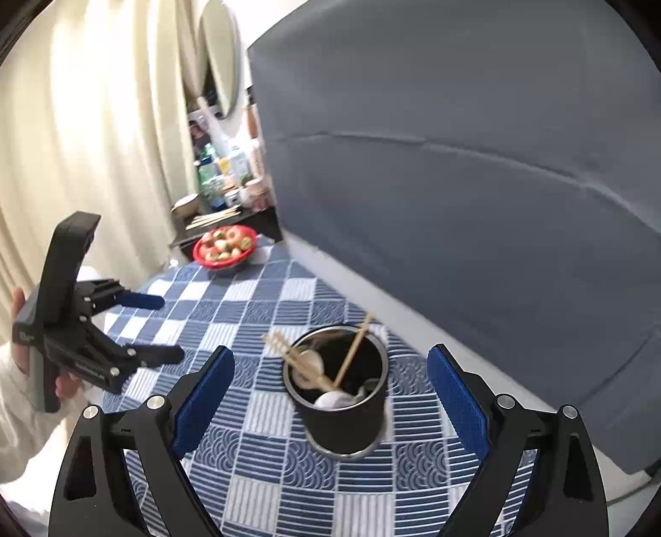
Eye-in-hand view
Who's closer to the camera, the point at (213,428) or the point at (309,404)? Tell me briefly.
the point at (309,404)
closer one? the point at (383,479) / the point at (191,329)
Tell me briefly.
The point at (383,479), it seems.
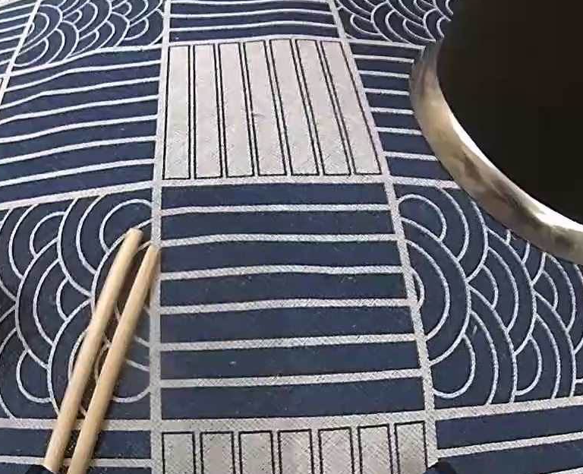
Who's closer to the camera, the point at (252,147) or the point at (312,344)? Tell me briefly.
the point at (312,344)
closer one? the point at (263,448) / the point at (39,252)
Tell me briefly.
The point at (263,448), it seems.
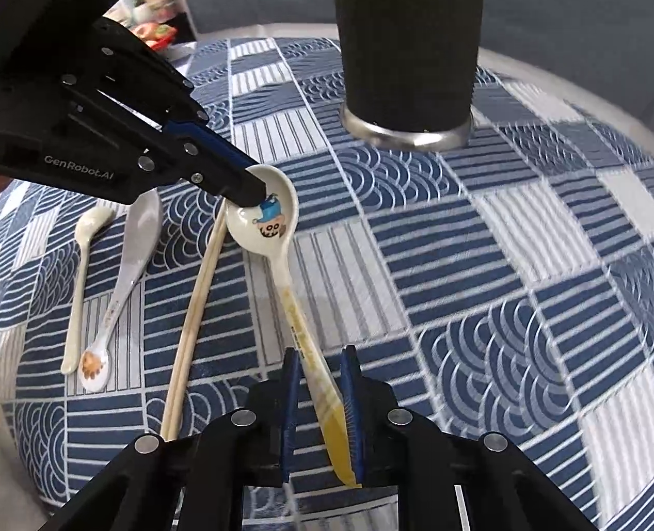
Who's closer to the camera, the point at (271,455) or the point at (316,359)? Tell me briefly.
the point at (271,455)
closer one? the point at (108,425) / the point at (118,312)
Tell me briefly.
The point at (108,425), it seems.
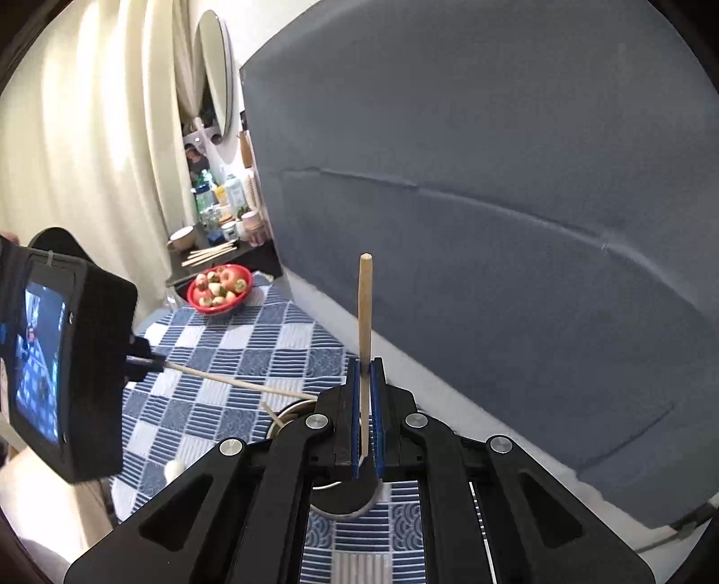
Who's closer to the camera, the point at (370,238) or the point at (517,383)? Tell me briefly.
the point at (517,383)
closer one? the point at (556,355) / the point at (374,184)
Tell me briefly.
The point at (556,355), it seems.
